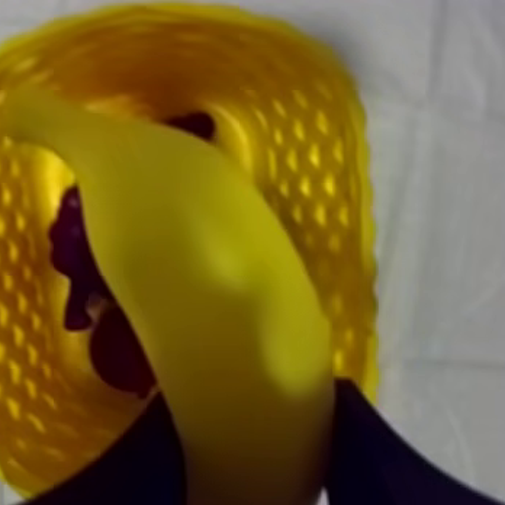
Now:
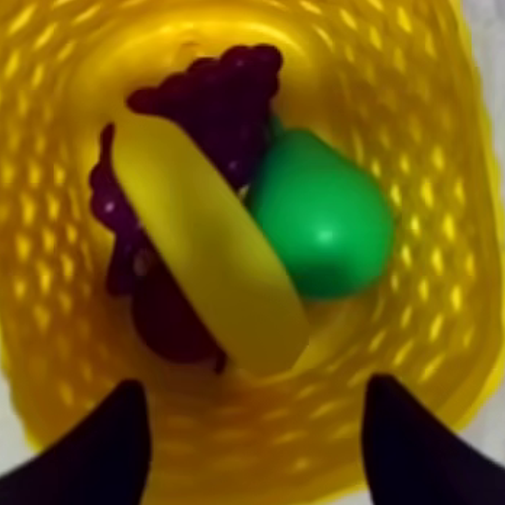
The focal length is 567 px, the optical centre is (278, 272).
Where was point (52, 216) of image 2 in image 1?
[12, 260]
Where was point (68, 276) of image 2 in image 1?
[22, 310]
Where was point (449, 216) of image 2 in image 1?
[339, 292]
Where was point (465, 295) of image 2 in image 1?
[347, 358]
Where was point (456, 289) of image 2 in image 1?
[341, 351]
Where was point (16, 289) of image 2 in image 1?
out of view
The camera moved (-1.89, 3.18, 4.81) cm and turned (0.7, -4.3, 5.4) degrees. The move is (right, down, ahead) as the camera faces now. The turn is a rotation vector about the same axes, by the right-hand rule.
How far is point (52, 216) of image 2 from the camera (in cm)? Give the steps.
In image 1: (12, 260)
Lens distortion: too large to triangulate
Estimated depth ≈ 22.0 cm
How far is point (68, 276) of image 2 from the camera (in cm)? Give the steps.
In image 1: (22, 310)
Lens distortion: too large to triangulate
Estimated depth ≈ 22.3 cm
